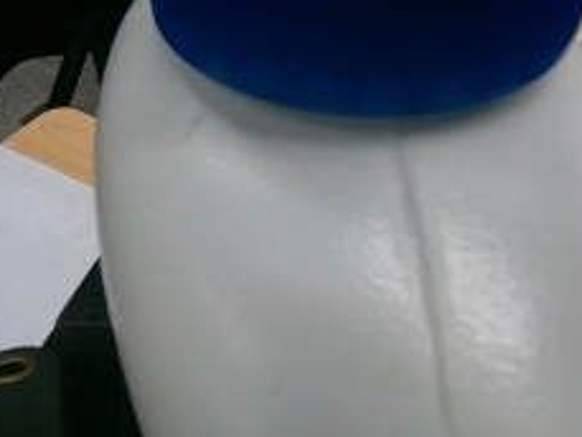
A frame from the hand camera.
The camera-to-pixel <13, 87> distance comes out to 1.646 metres.
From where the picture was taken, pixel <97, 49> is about 1.425 metres away.
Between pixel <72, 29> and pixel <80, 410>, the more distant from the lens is pixel <72, 29>.
